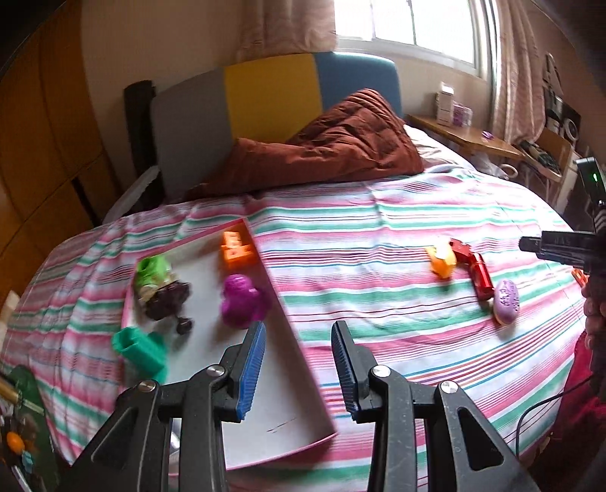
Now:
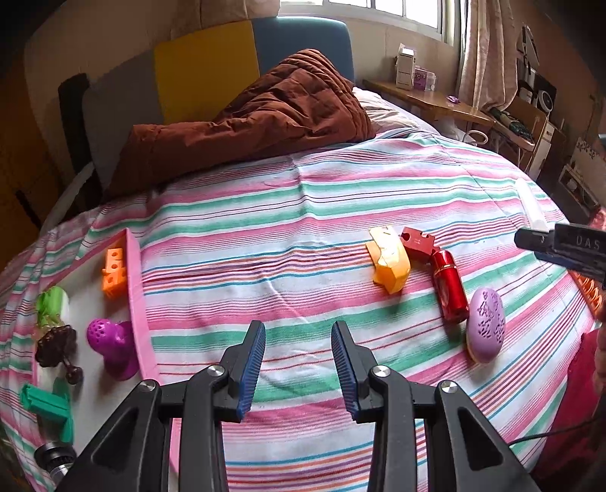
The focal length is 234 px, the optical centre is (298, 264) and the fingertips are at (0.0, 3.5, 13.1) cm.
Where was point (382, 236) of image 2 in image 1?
[437, 241]
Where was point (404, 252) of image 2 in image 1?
[452, 251]
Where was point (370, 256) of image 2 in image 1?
[428, 256]
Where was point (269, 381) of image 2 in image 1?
[372, 324]
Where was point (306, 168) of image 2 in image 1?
[379, 193]
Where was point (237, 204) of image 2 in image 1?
[330, 213]
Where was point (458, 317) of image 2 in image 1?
[487, 294]
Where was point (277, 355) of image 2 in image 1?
[375, 309]
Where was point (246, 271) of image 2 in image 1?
[347, 258]
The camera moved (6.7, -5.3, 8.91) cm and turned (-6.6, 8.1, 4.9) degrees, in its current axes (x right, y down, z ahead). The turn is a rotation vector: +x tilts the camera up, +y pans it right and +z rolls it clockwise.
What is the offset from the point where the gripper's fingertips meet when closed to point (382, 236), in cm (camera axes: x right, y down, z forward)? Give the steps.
In image 1: (437, 241)
Lens distortion: too large to triangulate
Estimated depth ≈ 20.6 cm
Right of the camera ≈ 7.8 cm
Down from the camera ≈ -2.6 cm
Offset = (right, down, depth) − fingertips = (7.8, -2.6, 20.6) − (0.0, 3.5, 13.1) = (7.8, -6.1, 7.5) cm
Is that point where the fingertips would close? no
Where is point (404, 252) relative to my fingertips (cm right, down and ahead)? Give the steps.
In image 1: (452, 251)
Lens distortion: too large to triangulate
Estimated depth ≈ 19.1 cm
Right of the camera ≈ 9.4 cm
Down from the camera ≈ -1.1 cm
Offset = (right, down, depth) − fingertips = (9.4, -1.1, 19.1) − (0.0, 3.5, 13.1) = (9.4, -4.6, 6.0) cm
Is that point where the fingertips would close? no
